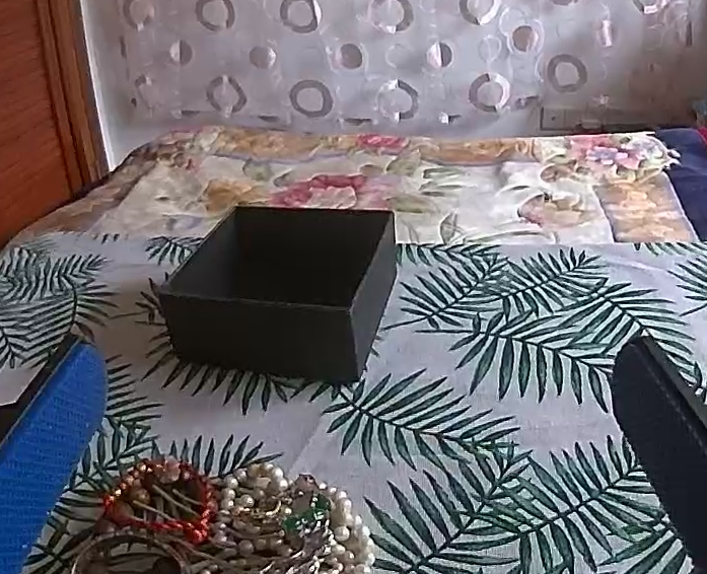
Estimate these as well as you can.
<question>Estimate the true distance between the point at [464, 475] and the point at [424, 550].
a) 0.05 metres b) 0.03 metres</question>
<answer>a</answer>
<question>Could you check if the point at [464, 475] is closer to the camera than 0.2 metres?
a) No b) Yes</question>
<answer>a</answer>
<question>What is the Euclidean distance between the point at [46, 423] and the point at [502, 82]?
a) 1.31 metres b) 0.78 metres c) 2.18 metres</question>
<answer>c</answer>
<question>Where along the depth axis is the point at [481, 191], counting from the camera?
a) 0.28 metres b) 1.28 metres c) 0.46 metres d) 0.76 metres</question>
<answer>b</answer>
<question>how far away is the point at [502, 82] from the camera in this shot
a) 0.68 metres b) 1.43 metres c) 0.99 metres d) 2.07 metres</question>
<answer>d</answer>
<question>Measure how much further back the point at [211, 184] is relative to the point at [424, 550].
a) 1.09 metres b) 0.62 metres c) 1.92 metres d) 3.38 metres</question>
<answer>a</answer>
